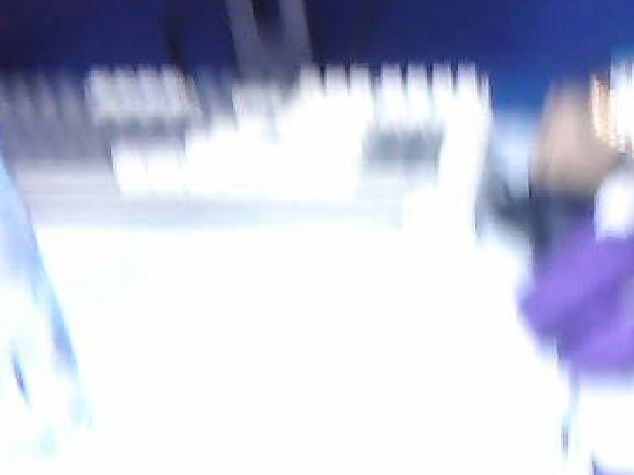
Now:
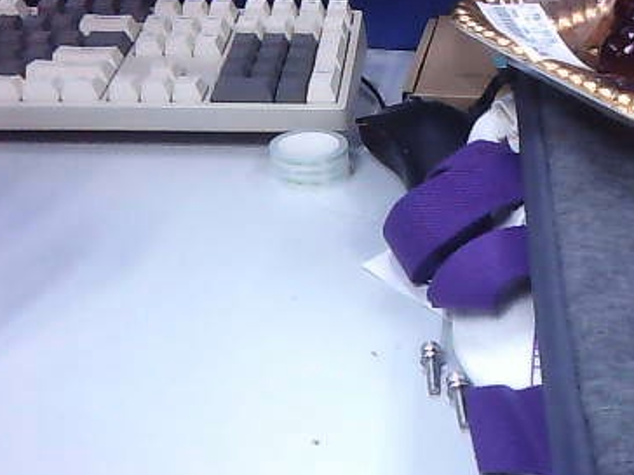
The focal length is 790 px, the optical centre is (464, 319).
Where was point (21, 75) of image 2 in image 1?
[182, 153]
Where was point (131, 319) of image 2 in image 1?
[280, 382]
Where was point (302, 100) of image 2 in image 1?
[434, 175]
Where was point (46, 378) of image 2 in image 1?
[206, 436]
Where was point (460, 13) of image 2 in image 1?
[596, 102]
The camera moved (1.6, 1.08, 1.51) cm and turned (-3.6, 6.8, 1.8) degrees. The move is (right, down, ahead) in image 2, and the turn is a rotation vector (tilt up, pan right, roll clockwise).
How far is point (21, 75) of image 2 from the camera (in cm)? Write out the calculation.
In image 1: (182, 153)
Lens distortion: small
Corrected for the turn = (182, 153) rotated by (3.6, -6.8, -1.8) degrees = (59, 101)
Shift in x = 59 - 21 = 38 px
Pixels from centre = 59 - 464 = -405 px
Depth = (focal length * move right - pixels from centre * move ahead) / shift = (790 * 1.6 - (-405) * 1.51) / 38 = (1264 - (-611.55)) / 38 = 1875.55 / 38 = 49.4 cm
